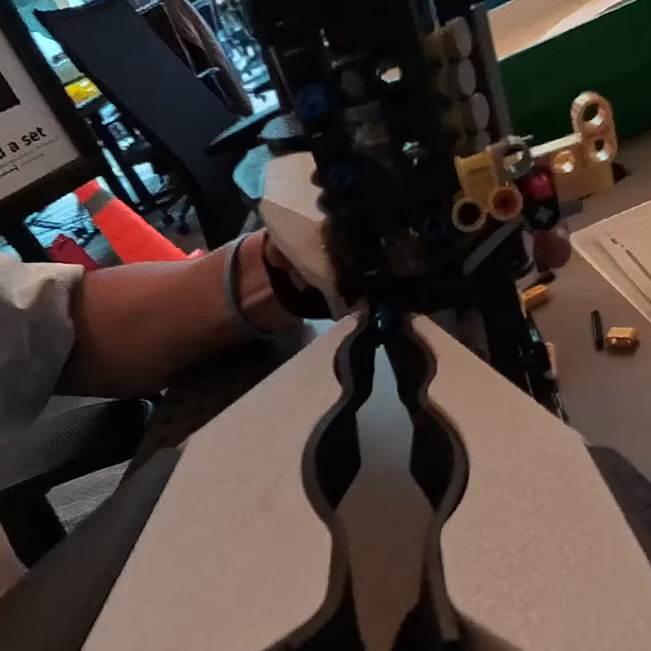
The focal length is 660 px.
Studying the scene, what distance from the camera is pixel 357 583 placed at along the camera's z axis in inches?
11.12

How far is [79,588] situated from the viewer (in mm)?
75

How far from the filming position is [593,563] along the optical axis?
72 millimetres

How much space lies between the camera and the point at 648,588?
0.068 metres

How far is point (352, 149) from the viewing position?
14.4cm

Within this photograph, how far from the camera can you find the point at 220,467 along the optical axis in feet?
0.304

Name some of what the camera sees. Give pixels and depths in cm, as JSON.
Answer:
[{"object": "green parts tray", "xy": [629, 45], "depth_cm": 50.0}]

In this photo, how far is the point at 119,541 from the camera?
0.082 m
